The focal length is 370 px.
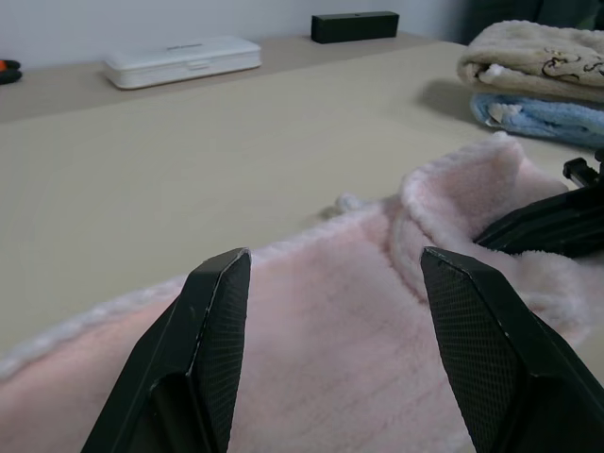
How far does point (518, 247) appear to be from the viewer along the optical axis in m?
0.19

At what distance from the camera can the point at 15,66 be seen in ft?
1.51

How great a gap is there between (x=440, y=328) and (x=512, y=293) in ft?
0.09

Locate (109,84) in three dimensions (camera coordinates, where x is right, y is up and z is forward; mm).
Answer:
(-235, 178, 459)

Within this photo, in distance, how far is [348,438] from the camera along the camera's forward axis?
0.13m

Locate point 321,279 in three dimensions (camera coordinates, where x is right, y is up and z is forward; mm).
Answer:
(10, -25, 185)

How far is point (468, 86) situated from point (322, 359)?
13.24 inches

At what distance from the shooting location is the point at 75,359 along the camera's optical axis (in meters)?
0.15

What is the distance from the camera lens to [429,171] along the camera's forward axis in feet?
0.68

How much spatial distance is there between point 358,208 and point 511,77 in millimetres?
243

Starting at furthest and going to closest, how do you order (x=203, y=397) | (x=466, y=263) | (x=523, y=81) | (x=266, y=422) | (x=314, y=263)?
(x=523, y=81) > (x=314, y=263) > (x=266, y=422) > (x=466, y=263) > (x=203, y=397)

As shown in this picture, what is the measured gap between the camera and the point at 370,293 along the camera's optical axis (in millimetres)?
176

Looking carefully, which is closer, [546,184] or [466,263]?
[466,263]

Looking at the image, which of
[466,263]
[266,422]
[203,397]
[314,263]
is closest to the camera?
[203,397]

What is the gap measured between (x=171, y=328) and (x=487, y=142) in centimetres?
20.5

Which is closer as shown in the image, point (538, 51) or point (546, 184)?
point (546, 184)

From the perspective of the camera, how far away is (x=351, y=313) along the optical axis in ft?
0.56

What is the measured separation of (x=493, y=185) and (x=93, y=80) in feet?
1.56

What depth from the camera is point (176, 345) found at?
0.209 ft

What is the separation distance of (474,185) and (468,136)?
0.17 m

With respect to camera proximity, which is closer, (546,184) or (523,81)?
(546,184)

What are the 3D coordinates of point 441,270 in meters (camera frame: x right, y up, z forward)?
(0.035, -0.011, 0.093)

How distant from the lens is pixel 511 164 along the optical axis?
208 mm
